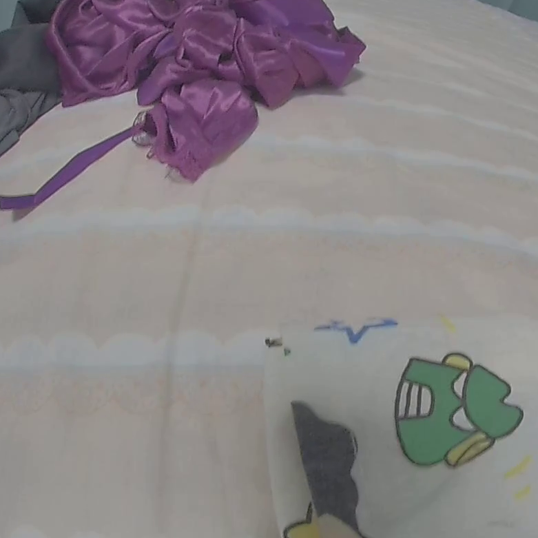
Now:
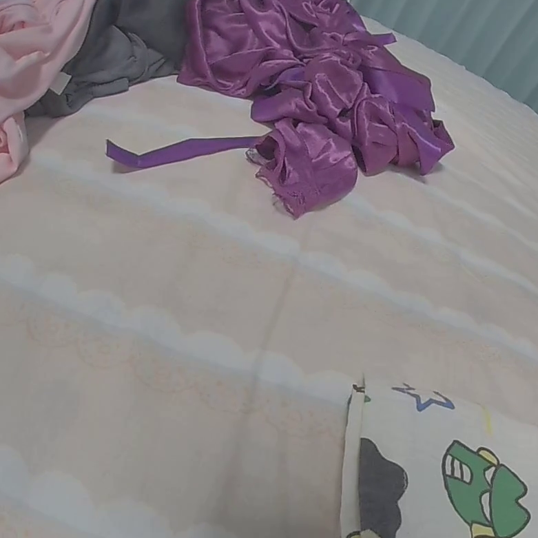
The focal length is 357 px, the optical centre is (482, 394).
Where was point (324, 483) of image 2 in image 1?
[261, 459]
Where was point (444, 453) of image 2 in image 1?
[398, 383]
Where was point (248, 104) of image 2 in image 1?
[133, 94]
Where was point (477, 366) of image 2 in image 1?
[432, 272]
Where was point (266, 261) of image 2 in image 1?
[166, 238]
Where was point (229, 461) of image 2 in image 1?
[159, 463]
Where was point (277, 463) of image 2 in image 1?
[208, 450]
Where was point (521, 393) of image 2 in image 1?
[496, 291]
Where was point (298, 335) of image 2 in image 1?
[209, 302]
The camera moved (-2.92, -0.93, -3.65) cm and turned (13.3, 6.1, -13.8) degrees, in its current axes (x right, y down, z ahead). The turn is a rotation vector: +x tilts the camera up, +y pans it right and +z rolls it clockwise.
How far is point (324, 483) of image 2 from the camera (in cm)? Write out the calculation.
In image 1: (261, 459)
Lens distortion: too large to triangulate
Depth ≈ 13.0 cm
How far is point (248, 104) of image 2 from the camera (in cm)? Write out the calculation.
In image 1: (133, 94)
Lens distortion: too large to triangulate
Depth ≈ 21.4 cm
